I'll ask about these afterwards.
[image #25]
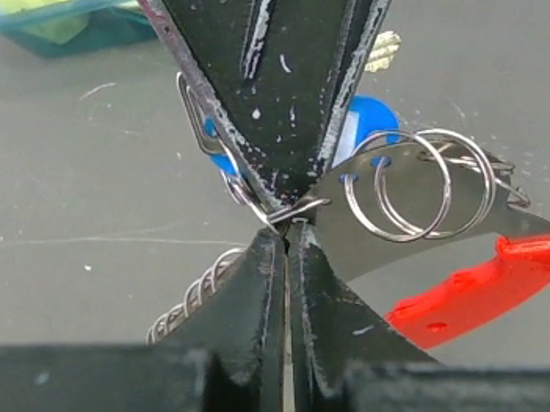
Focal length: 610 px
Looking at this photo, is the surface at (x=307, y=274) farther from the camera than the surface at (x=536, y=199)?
Nope.

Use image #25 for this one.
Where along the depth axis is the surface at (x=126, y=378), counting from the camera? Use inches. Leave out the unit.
1.4

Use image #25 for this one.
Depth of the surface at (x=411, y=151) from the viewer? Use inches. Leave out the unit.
5.4

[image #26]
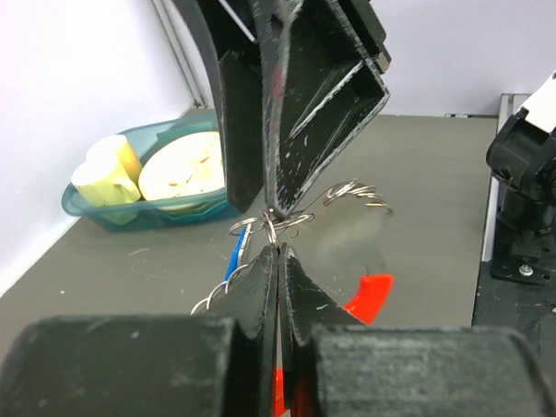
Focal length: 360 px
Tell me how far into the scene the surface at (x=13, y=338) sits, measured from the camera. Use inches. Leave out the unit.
21.4

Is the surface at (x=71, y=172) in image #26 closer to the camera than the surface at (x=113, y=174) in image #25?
Nope.

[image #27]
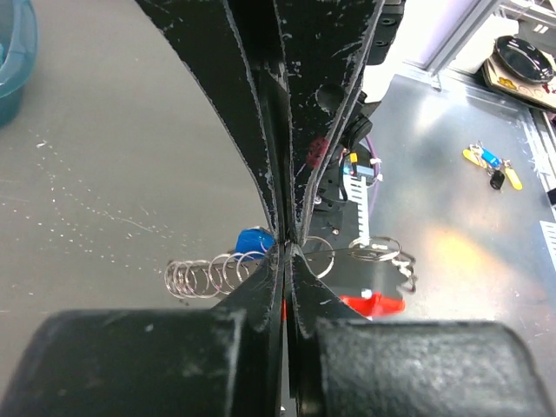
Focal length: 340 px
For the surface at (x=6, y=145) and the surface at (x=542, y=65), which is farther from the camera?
surface at (x=542, y=65)

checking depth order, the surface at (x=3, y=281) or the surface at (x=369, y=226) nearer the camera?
surface at (x=3, y=281)

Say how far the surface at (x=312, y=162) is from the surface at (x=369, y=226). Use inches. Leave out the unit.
16.0

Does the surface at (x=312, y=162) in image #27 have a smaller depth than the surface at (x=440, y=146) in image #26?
Yep.

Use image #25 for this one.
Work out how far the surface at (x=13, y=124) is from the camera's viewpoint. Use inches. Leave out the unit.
23.7

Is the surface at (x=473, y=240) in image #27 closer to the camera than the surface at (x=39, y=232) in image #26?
Yep.

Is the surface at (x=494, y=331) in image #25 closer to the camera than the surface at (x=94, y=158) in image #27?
Yep.

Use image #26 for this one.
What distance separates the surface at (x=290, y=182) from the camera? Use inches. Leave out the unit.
6.4

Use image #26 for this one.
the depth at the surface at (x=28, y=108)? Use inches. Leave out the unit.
25.0

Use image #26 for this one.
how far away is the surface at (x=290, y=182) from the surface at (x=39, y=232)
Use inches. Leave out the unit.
27.7

